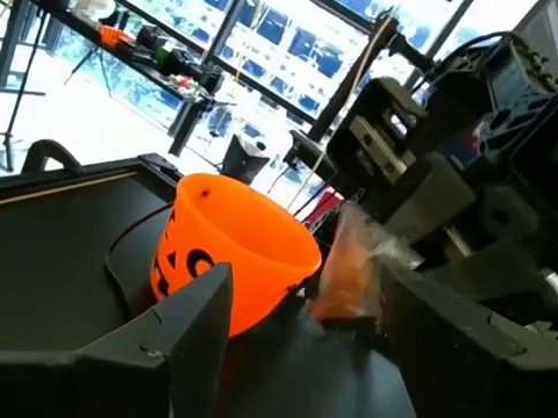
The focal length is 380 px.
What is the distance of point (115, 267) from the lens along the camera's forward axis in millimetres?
429

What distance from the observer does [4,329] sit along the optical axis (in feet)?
0.97

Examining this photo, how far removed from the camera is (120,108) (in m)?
3.47

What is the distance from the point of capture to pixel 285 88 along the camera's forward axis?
3.37 m

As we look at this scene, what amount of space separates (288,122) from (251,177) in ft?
2.03

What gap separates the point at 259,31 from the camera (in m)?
3.30

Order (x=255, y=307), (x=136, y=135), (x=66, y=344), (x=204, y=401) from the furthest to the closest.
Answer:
(x=136, y=135) > (x=255, y=307) > (x=66, y=344) > (x=204, y=401)

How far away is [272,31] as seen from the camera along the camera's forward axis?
3.28 m

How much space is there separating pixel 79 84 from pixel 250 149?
1763 mm

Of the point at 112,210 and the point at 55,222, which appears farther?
the point at 112,210

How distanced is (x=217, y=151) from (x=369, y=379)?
322.6cm

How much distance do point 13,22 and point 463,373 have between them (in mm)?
3037

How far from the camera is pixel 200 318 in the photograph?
71 mm

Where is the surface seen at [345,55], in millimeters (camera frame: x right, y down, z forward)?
(556, -1298, 3203)

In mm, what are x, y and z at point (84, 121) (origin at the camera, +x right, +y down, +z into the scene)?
(-1505, -677, 2822)

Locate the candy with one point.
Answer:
(343, 273)

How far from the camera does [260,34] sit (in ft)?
10.85

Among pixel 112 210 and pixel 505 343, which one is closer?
pixel 505 343
